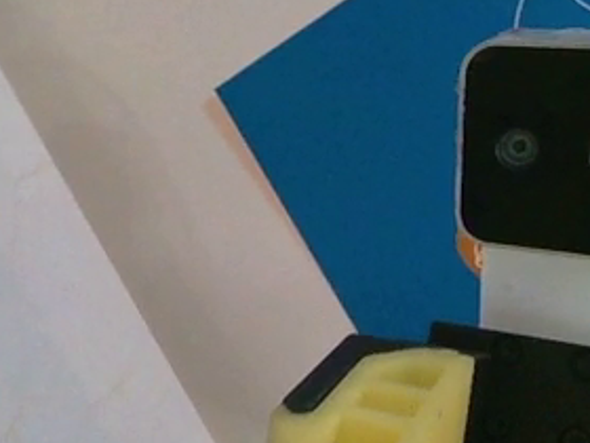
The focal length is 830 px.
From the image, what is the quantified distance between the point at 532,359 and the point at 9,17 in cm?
67.7

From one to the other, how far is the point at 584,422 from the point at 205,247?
0.56 meters

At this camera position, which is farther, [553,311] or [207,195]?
[207,195]

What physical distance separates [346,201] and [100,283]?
0.20 meters

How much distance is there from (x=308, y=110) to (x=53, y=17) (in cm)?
24.3

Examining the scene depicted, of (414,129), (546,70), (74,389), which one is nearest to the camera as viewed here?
(546,70)

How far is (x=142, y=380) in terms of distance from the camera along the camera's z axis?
0.60m

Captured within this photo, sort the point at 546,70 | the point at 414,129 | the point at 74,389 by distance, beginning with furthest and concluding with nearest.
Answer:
the point at 414,129, the point at 74,389, the point at 546,70

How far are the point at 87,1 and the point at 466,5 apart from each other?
322 millimetres

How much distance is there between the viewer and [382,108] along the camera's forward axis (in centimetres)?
66.4

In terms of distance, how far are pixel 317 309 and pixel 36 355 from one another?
0.25m

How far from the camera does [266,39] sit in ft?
2.25

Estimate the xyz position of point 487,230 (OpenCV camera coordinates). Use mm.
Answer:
(40, 2, 170)

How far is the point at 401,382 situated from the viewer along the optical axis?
0.488 feet

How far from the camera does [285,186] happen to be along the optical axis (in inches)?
26.97

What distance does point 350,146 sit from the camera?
671 mm

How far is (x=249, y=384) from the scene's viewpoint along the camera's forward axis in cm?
69.7

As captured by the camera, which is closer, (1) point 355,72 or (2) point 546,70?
(2) point 546,70

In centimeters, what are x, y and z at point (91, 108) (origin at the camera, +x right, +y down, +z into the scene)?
(-17.6, -9.7, 72.1)

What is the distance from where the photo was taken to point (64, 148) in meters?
0.73

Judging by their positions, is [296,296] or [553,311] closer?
[553,311]

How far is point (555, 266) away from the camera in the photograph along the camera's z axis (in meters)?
0.17

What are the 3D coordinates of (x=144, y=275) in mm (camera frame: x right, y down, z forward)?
(-129, 46, 713)
